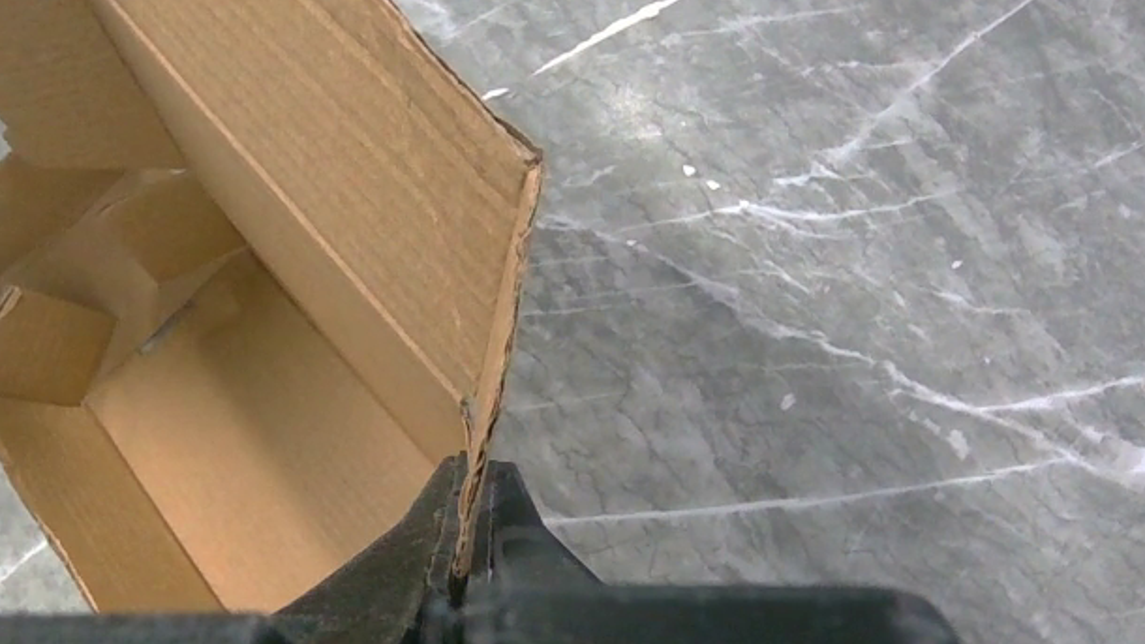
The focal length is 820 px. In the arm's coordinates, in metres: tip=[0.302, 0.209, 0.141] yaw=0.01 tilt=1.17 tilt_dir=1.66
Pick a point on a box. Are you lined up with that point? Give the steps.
Box: at (342, 235)
Spot straight below the gripper: (563, 545)
Gap right in the image ≈ -0.021 m
Gap up in the image ≈ 0.039 m
Image right, in the arm's axes = (cos(yaw), sin(yaw)) = (cos(0.01), sin(0.01)) = (1.000, 0.010)
Image up, in the arm's axes = (-sin(yaw), cos(yaw)) = (-0.010, 1.000)
Move = gap right × image right + gap up × image up = -0.021 × (1.000, 0.010) + 0.039 × (-0.010, 1.000) = (-0.021, 0.039) m
Target = tip + move = (0.302, 0.209) + (-0.021, 0.039) = (0.281, 0.248) m
Length of the move = √((-0.021)² + 0.039²) = 0.044 m
Lined up (within 0.02 m)? 0.044 ≥ 0.02, so no
